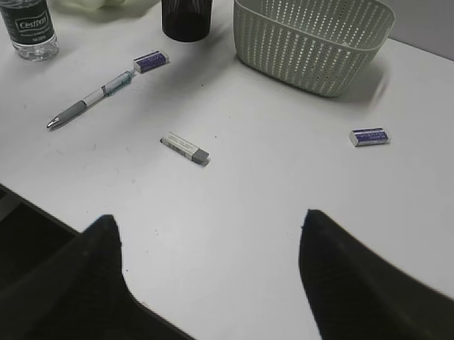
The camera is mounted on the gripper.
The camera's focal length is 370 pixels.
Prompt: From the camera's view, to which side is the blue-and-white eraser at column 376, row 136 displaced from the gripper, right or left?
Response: Right

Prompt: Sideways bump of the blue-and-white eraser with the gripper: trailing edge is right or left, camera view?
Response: Left

